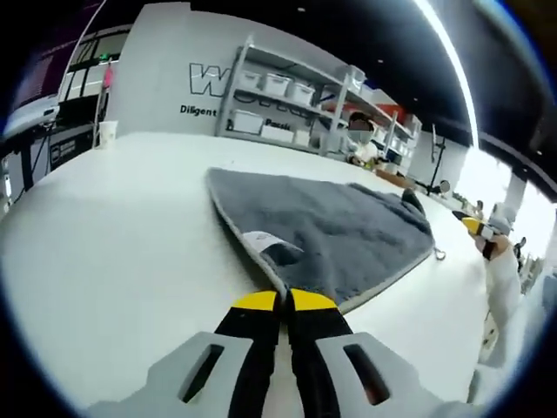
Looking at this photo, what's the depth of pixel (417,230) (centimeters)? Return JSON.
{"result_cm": 33.5}
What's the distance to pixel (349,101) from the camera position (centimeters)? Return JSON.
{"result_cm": 289.4}
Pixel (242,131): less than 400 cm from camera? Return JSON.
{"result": true}
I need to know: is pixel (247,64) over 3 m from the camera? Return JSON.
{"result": false}
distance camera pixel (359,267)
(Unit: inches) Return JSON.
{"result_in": 7.0}
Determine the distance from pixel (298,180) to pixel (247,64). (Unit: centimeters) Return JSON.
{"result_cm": 259.2}
